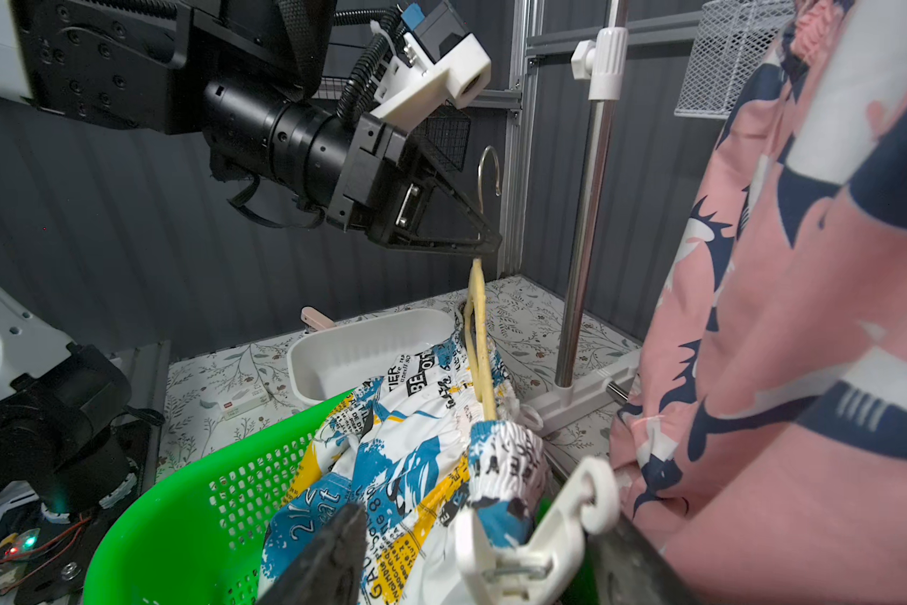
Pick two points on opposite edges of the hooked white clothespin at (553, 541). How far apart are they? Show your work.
Actual span ≈ 3.9 cm
Edge pixels: (462, 578), (619, 515)
Span in pixels = √((619 - 462)² + (578 - 515)²) = 169 px
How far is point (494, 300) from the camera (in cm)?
78.8
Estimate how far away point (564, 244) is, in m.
0.82
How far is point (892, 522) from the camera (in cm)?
8.6
